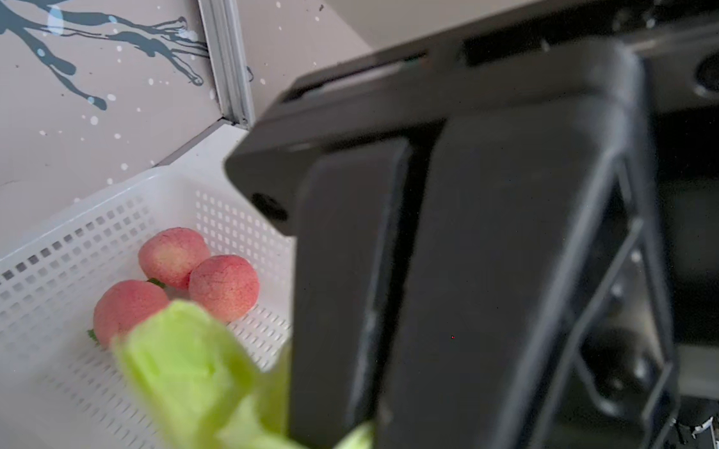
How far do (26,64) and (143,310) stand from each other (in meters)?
0.331

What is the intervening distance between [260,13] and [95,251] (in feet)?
1.425

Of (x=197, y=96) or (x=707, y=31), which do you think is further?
(x=197, y=96)

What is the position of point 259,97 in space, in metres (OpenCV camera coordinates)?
(-0.171, -0.218, 0.862)

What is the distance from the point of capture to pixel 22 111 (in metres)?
0.607

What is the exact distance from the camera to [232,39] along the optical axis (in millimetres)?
798

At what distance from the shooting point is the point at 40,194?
641 mm

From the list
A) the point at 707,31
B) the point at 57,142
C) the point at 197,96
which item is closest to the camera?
the point at 707,31

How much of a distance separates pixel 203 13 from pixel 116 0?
4.98 inches

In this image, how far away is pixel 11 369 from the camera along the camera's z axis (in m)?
0.471

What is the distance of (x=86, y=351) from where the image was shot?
1.645ft

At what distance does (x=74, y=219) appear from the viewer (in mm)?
497

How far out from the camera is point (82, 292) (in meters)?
0.513

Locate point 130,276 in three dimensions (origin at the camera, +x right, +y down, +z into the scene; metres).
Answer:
(-0.242, 0.055, 0.546)

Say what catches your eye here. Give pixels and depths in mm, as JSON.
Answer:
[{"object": "white basket", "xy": [43, 286], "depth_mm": 485}]

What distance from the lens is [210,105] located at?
0.863 m

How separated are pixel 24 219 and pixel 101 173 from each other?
0.353 feet

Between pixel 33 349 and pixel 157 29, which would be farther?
pixel 157 29
